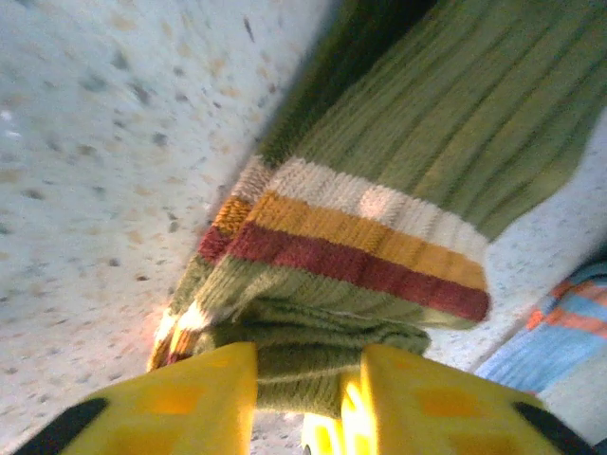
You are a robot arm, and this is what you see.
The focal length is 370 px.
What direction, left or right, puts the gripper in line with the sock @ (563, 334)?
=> right
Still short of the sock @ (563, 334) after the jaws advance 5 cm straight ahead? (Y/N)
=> Y
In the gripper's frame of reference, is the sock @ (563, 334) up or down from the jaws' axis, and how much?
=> down by 7.0 cm
